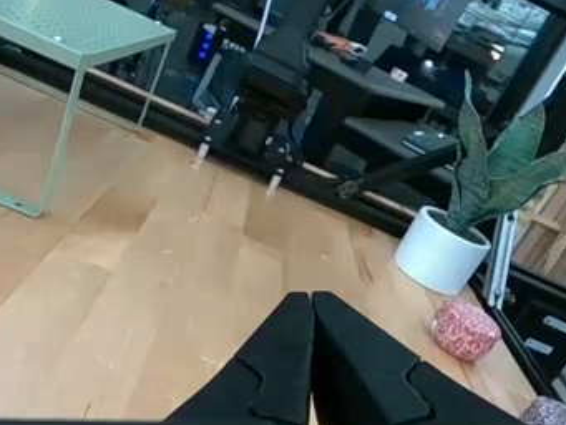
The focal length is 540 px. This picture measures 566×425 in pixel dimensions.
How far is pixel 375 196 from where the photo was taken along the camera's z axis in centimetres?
81.0

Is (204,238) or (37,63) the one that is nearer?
(204,238)

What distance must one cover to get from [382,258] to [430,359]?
19.6 cm

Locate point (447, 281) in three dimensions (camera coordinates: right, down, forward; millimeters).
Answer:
(197, 84, 657)

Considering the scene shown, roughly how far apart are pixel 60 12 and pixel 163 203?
0.650 feet

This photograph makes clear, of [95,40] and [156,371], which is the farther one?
[95,40]

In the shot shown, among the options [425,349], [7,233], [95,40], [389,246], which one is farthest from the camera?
[389,246]

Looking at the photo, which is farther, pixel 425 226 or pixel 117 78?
pixel 117 78

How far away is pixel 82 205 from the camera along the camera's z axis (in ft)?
1.53

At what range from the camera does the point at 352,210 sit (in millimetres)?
768

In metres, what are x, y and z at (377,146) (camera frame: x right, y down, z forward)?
(0.187, -0.130, 1.086)

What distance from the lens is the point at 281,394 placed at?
0.209ft

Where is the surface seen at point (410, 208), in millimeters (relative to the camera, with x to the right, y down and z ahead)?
(197, -6, 847)

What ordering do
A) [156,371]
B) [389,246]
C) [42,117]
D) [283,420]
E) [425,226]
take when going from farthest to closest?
[389,246]
[425,226]
[42,117]
[156,371]
[283,420]

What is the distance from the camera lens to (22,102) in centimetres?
61.1

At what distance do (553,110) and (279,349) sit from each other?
803 millimetres

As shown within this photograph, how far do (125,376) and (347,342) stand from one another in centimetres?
26.4

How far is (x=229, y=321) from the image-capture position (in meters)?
0.41

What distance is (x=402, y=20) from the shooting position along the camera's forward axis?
1207mm

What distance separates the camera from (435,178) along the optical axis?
0.87 metres

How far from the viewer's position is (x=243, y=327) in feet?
1.34

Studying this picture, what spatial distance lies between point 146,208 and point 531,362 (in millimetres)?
439

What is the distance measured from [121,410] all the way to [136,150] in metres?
0.40
